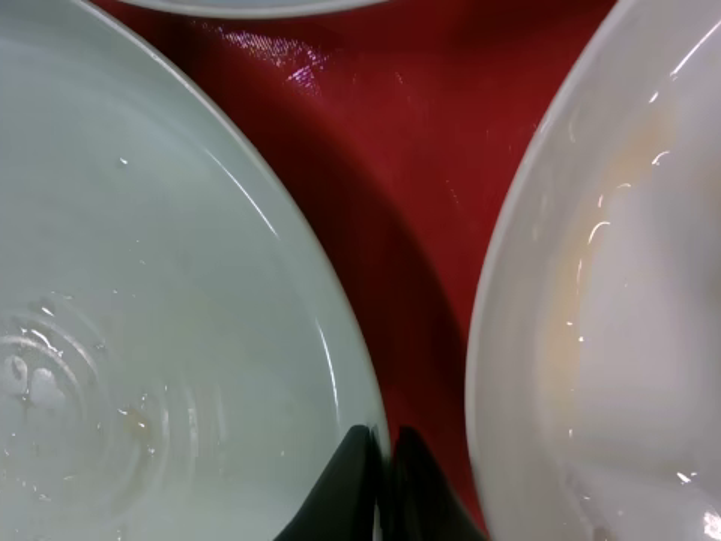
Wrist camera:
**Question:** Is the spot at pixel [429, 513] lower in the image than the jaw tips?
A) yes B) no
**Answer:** A)

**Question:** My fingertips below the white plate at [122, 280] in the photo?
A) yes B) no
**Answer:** A)

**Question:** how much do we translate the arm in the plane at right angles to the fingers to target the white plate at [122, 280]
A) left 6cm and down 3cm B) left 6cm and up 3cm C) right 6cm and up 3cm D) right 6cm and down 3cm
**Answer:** B)

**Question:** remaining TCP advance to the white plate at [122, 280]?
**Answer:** 2cm

